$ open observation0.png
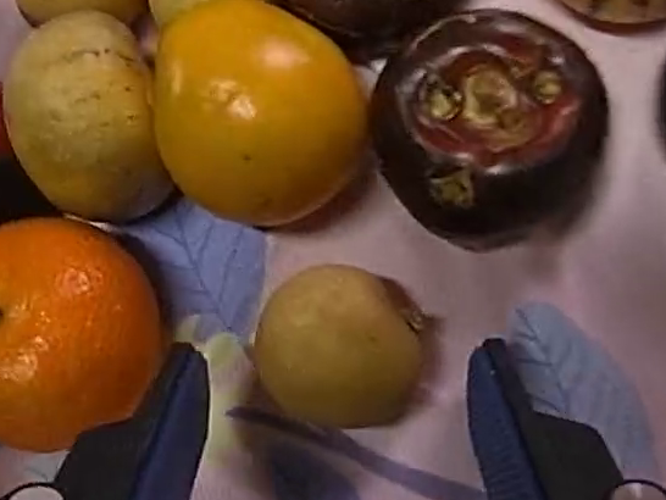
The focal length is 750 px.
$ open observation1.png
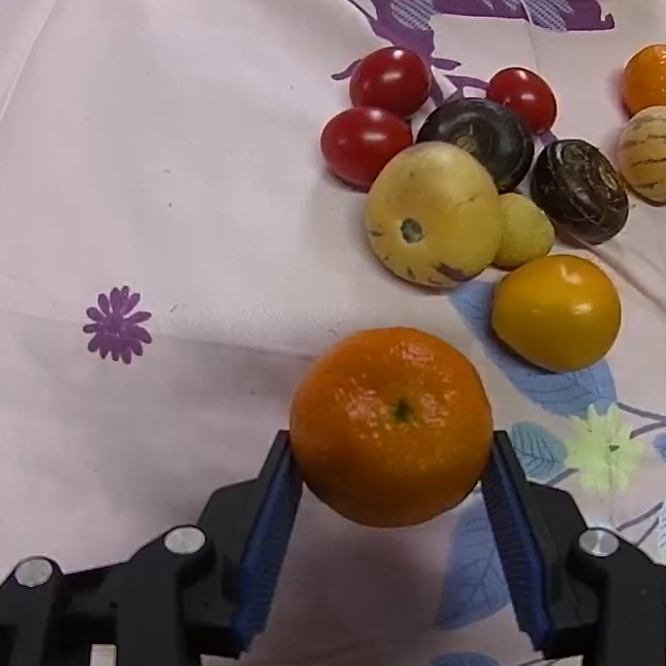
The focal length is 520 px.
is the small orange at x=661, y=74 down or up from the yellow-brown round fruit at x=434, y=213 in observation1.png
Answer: up
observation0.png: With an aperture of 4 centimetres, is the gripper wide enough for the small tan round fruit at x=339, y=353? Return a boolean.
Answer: true
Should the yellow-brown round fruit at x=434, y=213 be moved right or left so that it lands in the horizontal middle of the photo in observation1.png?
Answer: left
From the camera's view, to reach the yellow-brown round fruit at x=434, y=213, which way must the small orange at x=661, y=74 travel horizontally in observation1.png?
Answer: left
